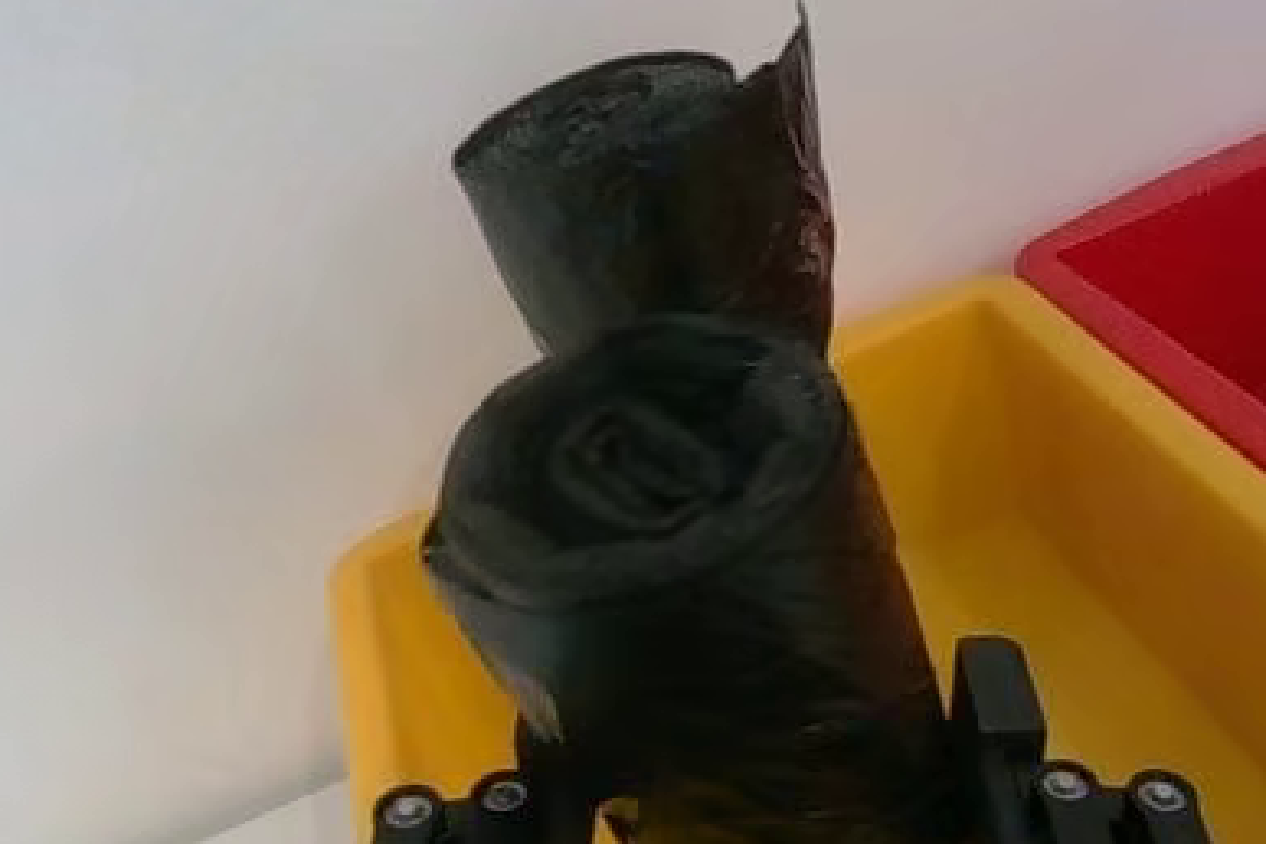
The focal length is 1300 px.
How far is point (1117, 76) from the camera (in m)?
0.32
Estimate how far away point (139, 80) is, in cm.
25.8
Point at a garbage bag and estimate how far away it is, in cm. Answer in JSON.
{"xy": [652, 184], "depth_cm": 19.3}
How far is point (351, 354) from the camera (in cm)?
30.3
